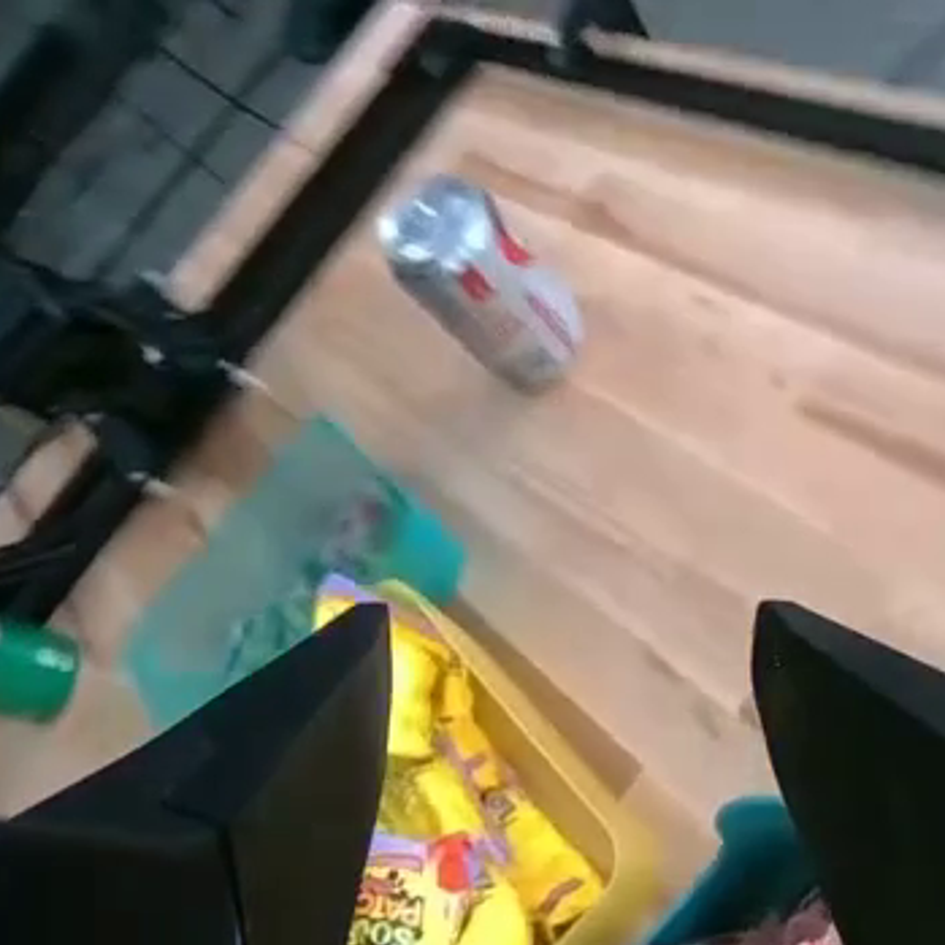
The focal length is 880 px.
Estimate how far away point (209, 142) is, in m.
2.793
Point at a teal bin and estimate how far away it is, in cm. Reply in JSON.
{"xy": [751, 884], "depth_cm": 32.1}
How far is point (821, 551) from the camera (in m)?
0.396
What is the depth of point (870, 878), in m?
0.079
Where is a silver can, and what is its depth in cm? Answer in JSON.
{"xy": [499, 299], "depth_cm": 45.7}
